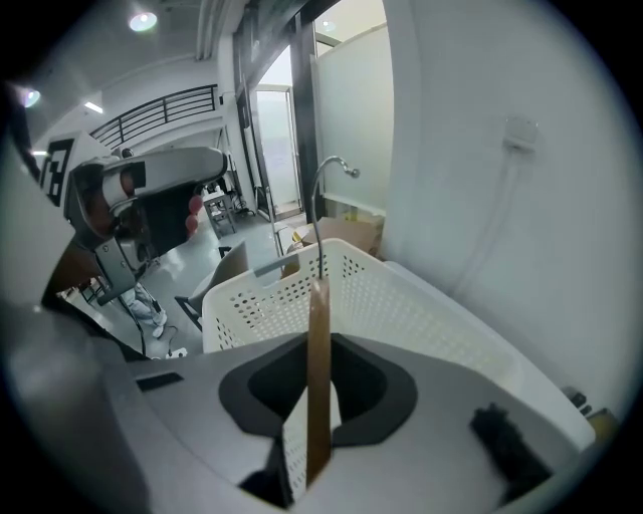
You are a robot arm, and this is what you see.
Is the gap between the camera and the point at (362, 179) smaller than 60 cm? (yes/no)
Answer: no
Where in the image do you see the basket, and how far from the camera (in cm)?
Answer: (401, 302), 21.6 cm
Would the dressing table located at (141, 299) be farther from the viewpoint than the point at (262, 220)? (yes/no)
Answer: I'd need a view that shows the dressing table, and this one doesn't.
